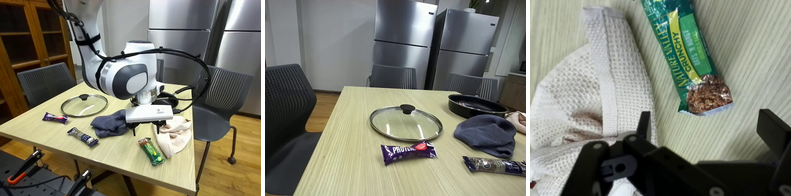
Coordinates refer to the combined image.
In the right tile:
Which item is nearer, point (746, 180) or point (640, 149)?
point (746, 180)

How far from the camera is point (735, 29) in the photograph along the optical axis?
0.607 ft

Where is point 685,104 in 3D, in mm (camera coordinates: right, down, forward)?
(25, 7, 198)

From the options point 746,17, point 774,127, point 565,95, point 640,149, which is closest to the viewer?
point 640,149

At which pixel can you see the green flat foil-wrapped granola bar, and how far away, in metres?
(686, 54), 0.174 metres

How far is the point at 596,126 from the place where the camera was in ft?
0.742

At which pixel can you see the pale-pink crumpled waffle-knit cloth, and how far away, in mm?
(630, 68), 192 mm

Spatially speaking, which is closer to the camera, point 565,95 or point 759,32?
point 759,32

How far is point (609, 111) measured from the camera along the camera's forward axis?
0.217 metres

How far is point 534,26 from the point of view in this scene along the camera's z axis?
20.6 cm

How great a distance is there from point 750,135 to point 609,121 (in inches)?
6.42

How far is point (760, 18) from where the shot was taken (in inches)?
7.04

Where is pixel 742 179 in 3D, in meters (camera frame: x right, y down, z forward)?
(0.036, 0.036, 0.086)

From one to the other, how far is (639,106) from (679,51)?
0.074 metres

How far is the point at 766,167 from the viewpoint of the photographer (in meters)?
0.094

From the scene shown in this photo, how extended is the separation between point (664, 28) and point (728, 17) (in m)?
0.062

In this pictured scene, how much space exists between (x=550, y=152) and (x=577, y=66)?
10.0cm

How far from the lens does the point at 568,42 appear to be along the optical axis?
0.685 feet

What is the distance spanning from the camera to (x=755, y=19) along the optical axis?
180 mm
